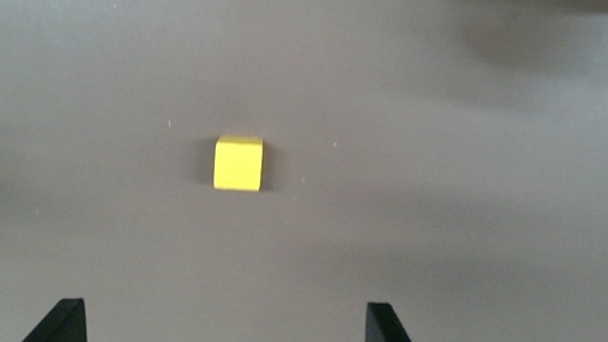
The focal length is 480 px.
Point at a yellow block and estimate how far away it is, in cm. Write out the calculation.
Location: (238, 153)
Edges: (236, 189), (239, 137)
Span in pixels = √((239 − 236)² + (189 − 137)²) = 52 px
True span ≈ 5.6 cm
Depth = focal length × true span / span in pixels = 480 × 5.6 / 52 = 51.7 cm
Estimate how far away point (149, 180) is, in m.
0.564
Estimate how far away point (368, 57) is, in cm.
53.5
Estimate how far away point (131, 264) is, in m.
0.581
